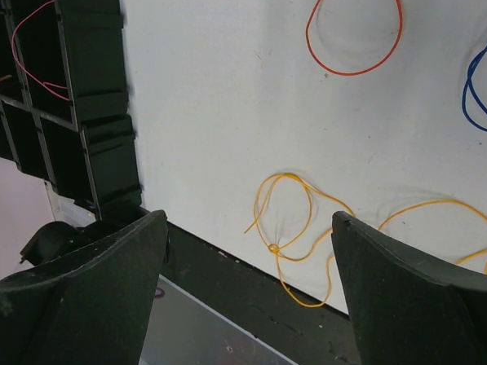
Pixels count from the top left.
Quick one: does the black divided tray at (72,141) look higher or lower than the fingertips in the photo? Higher
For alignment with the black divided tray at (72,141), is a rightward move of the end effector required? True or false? False
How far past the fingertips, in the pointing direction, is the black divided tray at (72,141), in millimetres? 272 millimetres
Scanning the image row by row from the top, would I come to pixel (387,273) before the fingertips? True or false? False
